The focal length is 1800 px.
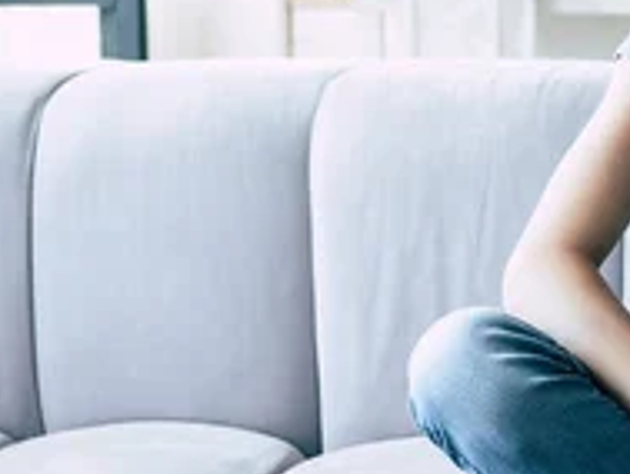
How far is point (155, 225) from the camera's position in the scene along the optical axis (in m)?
2.06

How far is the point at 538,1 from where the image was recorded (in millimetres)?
7539

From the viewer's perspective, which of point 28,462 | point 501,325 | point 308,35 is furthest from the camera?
point 308,35

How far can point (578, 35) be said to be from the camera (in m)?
8.34

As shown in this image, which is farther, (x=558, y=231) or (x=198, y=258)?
(x=198, y=258)

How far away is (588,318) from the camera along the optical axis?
4.33 feet

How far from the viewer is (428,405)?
129 centimetres

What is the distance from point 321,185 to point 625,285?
356 millimetres

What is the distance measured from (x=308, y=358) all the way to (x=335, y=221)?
0.51 feet

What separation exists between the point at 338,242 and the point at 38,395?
40 centimetres

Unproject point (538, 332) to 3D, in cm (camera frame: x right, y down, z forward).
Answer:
(17, 7, 133)

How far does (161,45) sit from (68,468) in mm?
6554

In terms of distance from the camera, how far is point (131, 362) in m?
2.06

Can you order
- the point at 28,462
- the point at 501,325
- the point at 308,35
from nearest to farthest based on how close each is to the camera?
1. the point at 501,325
2. the point at 28,462
3. the point at 308,35

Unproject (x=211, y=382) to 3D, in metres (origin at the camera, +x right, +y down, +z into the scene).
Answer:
(-0.11, 0.16, 2.04)

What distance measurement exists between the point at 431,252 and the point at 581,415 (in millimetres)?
732

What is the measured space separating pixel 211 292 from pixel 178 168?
0.14 metres

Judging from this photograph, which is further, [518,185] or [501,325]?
[518,185]

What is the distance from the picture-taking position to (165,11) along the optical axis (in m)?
8.35

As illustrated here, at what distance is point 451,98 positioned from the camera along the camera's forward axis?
1985 millimetres

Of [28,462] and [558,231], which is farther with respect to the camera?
[28,462]

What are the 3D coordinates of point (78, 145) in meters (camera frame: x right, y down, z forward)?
(-0.27, -0.11, 2.10)

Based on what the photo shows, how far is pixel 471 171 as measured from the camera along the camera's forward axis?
6.42ft
